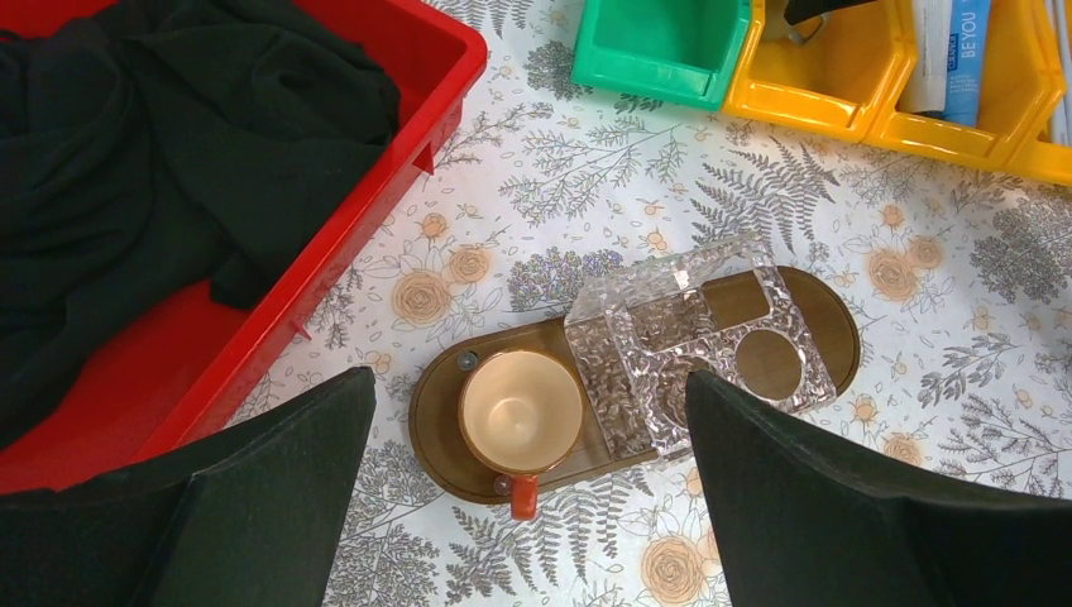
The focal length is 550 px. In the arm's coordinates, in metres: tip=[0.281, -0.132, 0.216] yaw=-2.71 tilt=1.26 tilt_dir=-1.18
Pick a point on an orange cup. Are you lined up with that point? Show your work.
Orange cup: at (522, 404)
Going straight down, the gripper lands at: (502, 445)
Offset right in the image ≈ 0.010 m
Offset up in the image ≈ 0.021 m
Image right, in the arm's axes = (cos(yaw), sin(yaw)) = (cos(-2.71), sin(-2.71)) = (-0.908, -0.418)
Image up, in the arm's axes = (-sin(yaw), cos(yaw)) = (0.418, -0.908)
Move = offset right × image right + offset up × image up = 0.010 × (-0.908, -0.418) + 0.021 × (0.418, -0.908) = (0.000, -0.023) m
Goal = tip + move = (0.281, -0.132) + (0.000, -0.023) = (0.281, -0.155) m
Length of the move = √(0.000² + (-0.023)²) = 0.023 m
Lined up (within 0.02 m)? 0.023 ≥ 0.02, so no
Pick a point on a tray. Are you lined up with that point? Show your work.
Tray: at (455, 471)
Going straight down, the gripper lands at: (502, 445)
Offset right in the image ≈ -0.024 m
Offset up in the image ≈ -0.007 m
Image right, in the arm's axes = (cos(yaw), sin(yaw)) = (cos(-2.71), sin(-2.71)) = (-0.908, -0.418)
Image up, in the arm's axes = (-sin(yaw), cos(yaw)) = (0.418, -0.908)
Move = offset right × image right + offset up × image up = -0.024 × (-0.908, -0.418) + (-0.007) × (0.418, -0.908) = (0.019, 0.016) m
Goal = tip + move = (0.281, -0.132) + (0.019, 0.016) = (0.300, -0.116) m
Length of the move = √(0.019² + 0.016²) = 0.025 m
Lined up (within 0.02 m)? 0.025 ≥ 0.02, so no
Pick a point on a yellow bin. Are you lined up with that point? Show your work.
Yellow bin: at (786, 94)
Going straight down, the gripper lands at: (502, 445)
Offset right in the image ≈ 0.215 m
Offset up in the image ≈ 0.274 m
Image right, in the arm's axes = (cos(yaw), sin(yaw)) = (cos(-2.71), sin(-2.71)) = (-0.908, -0.418)
Image up, in the arm's axes = (-sin(yaw), cos(yaw)) = (0.418, -0.908)
Move = offset right × image right + offset up × image up = 0.215 × (-0.908, -0.418) + 0.274 × (0.418, -0.908) = (-0.081, -0.339) m
Goal = tip + move = (0.281, -0.132) + (-0.081, -0.339) = (0.200, -0.471) m
Length of the move = √((-0.081)² + (-0.339)²) = 0.349 m
Lined up (within 0.02 m)? 0.349 ≥ 0.02, so no
